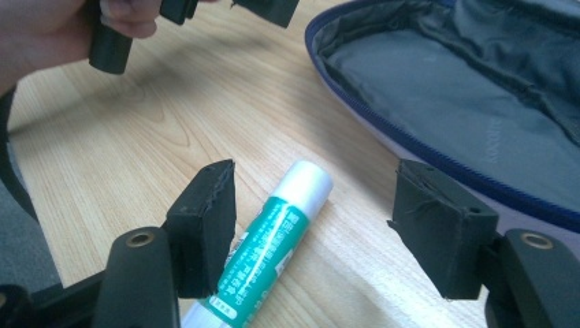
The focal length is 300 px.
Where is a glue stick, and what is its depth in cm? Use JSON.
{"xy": [263, 252], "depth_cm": 13.3}
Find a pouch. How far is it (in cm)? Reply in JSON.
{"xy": [452, 73], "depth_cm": 20.9}
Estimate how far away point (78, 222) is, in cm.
17.9
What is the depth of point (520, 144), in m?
0.166
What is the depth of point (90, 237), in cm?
17.1
